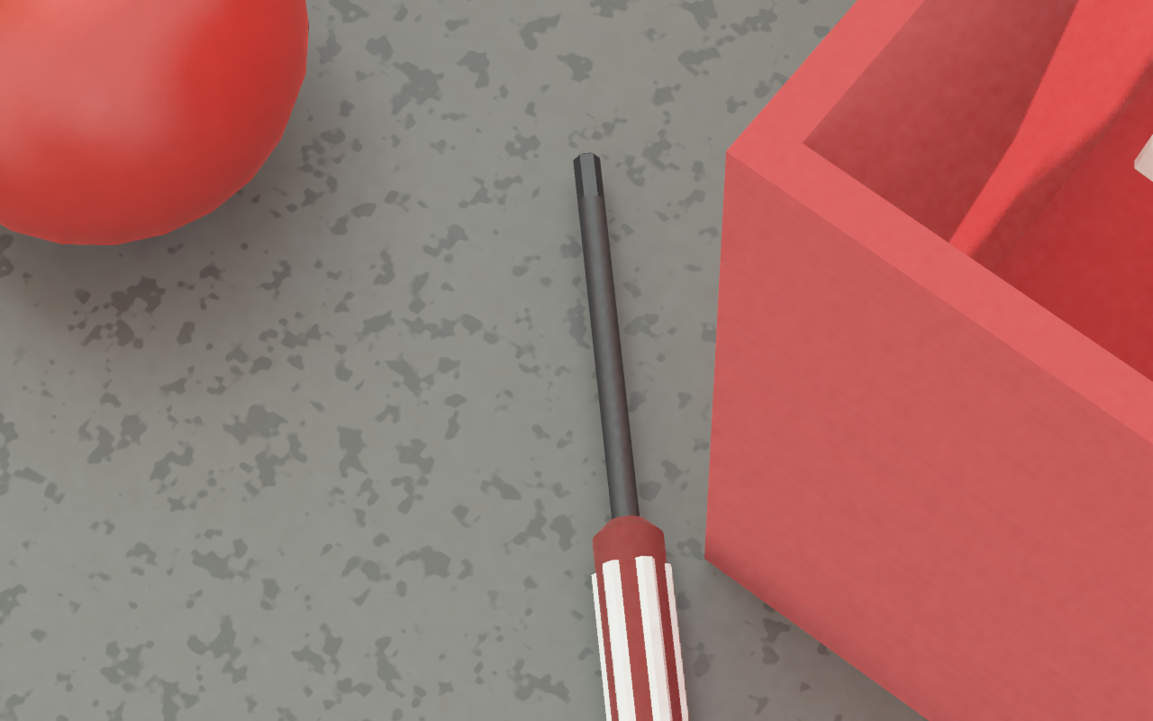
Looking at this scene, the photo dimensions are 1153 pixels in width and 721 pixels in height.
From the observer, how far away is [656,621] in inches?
29.50

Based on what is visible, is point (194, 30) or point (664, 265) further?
point (664, 265)

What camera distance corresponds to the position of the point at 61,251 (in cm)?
79.9

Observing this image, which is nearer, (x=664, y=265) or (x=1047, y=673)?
(x=1047, y=673)

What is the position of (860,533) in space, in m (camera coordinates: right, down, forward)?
(0.051, 0.031, 0.704)

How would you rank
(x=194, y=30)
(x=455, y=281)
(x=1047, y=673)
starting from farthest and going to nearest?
1. (x=455, y=281)
2. (x=194, y=30)
3. (x=1047, y=673)

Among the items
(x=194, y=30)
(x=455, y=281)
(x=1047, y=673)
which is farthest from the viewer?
(x=455, y=281)

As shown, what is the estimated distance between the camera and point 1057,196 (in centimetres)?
79.9

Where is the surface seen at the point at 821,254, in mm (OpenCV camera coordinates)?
(38, -17, 622)

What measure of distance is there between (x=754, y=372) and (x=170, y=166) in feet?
0.44

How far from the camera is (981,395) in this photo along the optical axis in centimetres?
62.2

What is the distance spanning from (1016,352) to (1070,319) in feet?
0.62

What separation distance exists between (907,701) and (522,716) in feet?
0.24

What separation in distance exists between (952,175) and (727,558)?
0.309 ft

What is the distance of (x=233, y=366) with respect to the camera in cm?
78.8

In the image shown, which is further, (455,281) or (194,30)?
(455,281)

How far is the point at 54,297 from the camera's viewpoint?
795 mm

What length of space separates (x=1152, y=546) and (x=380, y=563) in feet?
0.64

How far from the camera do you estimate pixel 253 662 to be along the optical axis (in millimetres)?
762

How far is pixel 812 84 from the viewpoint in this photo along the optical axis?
0.62 m

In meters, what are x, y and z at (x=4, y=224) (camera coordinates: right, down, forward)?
(-0.112, -0.026, 0.772)

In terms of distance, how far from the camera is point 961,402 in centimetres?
63.0

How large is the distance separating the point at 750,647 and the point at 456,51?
0.14 meters
